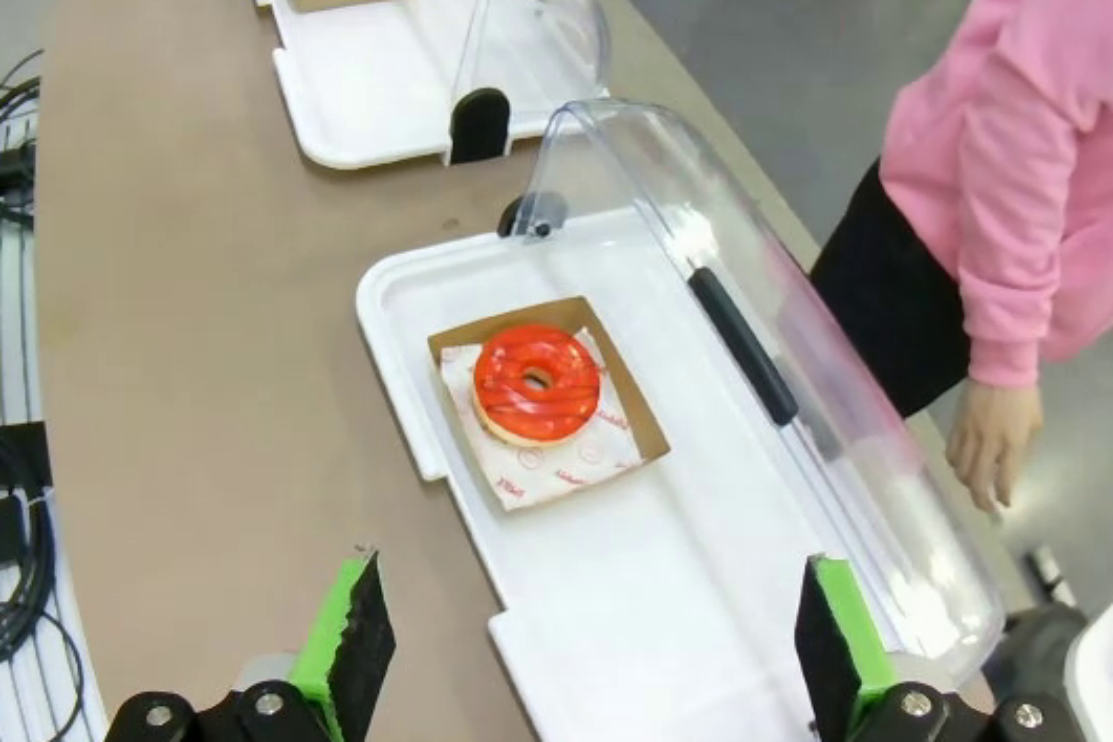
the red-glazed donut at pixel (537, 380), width 0.09 metres, roughly.
